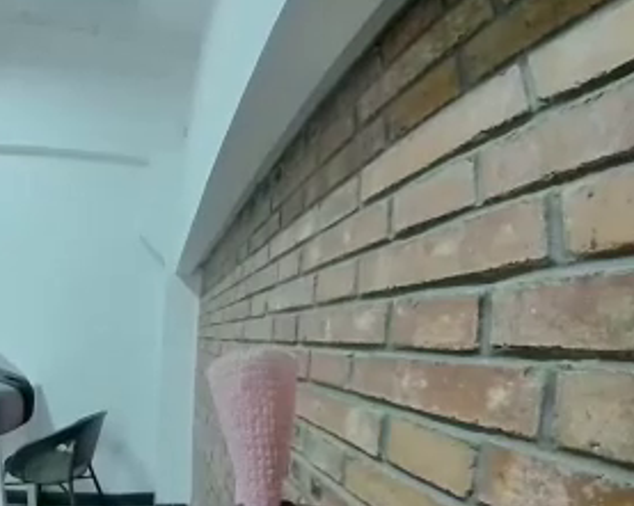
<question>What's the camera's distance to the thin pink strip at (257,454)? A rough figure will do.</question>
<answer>0.09 m</answer>
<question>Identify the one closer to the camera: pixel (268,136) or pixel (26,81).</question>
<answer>Pixel (268,136)</answer>
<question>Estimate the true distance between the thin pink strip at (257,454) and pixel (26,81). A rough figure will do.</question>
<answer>2.82 m</answer>
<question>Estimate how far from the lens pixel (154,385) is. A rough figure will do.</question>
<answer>1.72 m</answer>
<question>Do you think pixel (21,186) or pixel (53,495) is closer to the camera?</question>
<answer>Pixel (53,495)</answer>
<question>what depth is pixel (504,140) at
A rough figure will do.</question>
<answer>0.27 m</answer>
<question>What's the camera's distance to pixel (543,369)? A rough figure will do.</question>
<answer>0.20 m</answer>
